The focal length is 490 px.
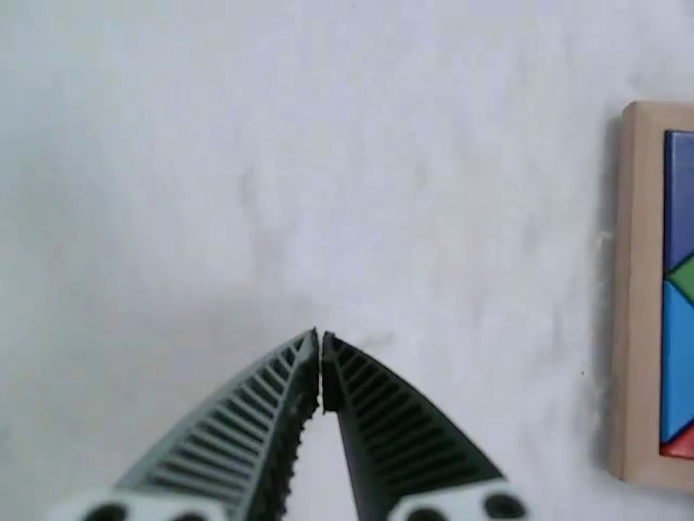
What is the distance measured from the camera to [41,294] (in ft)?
0.570

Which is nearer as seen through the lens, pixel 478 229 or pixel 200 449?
pixel 200 449

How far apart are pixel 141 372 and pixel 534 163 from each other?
0.152m

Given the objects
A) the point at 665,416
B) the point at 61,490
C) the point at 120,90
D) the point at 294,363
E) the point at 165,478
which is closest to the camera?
the point at 165,478

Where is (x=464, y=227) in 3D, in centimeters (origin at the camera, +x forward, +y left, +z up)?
(16.8, -4.0, 1.2)

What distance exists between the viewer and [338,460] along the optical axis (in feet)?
0.511

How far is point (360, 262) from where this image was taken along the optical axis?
168mm

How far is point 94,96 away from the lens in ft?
0.615

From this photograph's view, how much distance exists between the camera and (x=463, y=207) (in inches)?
6.65

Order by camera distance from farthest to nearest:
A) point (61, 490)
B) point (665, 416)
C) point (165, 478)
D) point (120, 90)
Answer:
point (120, 90) > point (61, 490) > point (665, 416) > point (165, 478)

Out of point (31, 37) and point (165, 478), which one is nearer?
point (165, 478)

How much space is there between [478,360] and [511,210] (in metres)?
0.052

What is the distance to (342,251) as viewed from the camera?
0.554 feet

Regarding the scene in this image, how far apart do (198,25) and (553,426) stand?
7.51 inches

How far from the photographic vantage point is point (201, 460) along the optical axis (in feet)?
0.284

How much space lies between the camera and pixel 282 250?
17.0 centimetres

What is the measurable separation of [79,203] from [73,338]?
4.9 centimetres

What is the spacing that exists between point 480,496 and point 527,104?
0.141 m

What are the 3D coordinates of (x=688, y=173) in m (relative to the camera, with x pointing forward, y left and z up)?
(0.149, -0.104, 0.027)

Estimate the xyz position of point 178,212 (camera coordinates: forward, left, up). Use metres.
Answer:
(0.176, 0.060, 0.018)

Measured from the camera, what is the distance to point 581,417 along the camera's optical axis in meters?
0.153

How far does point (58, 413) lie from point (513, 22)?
21.1 cm

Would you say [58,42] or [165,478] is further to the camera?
[58,42]
